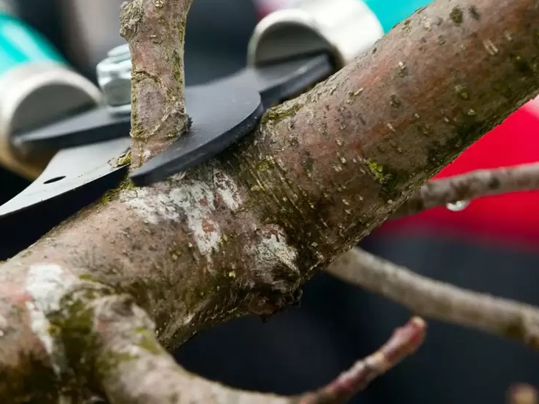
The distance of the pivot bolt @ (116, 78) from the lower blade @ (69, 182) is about 6.2 cm.
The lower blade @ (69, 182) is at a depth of 34.9 cm.
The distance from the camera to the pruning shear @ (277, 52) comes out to 42.0 cm.
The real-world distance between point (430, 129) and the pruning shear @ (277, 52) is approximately 11.4 cm.
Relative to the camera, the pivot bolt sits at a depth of 40.0 cm.
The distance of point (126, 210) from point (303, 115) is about 5.6 cm.
